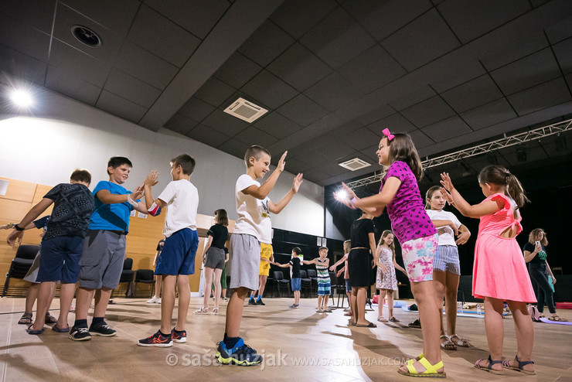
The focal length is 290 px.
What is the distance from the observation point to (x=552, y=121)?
6.62m

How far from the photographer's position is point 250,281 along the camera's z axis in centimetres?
159

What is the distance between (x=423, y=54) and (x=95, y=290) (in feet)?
18.3

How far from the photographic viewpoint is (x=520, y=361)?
5.20 feet

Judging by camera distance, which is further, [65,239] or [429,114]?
[429,114]

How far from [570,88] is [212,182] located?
27.3 ft

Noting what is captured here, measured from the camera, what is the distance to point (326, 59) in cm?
505

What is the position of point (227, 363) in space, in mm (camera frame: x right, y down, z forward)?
(-297, 875, 1453)

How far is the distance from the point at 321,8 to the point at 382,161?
343cm

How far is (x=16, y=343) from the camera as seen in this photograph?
168 cm

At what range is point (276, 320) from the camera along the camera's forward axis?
3.48 m

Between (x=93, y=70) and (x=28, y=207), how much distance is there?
3016mm

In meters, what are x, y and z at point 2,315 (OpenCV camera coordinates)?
(-2.74, 1.21, 2.76)

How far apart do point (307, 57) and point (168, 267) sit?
4.39m

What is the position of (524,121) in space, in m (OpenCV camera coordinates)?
(5.42, -1.59, 6.48)

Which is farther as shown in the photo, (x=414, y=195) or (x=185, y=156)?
(x=185, y=156)

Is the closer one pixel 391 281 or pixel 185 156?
pixel 185 156

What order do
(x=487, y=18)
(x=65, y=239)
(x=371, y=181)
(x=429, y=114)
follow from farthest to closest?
(x=371, y=181) > (x=429, y=114) > (x=487, y=18) > (x=65, y=239)

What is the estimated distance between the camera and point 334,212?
1200cm

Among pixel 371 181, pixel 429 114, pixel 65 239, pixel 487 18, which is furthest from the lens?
pixel 371 181

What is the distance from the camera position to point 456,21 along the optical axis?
4.24m

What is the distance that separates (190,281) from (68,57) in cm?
563

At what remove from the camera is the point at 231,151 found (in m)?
8.72
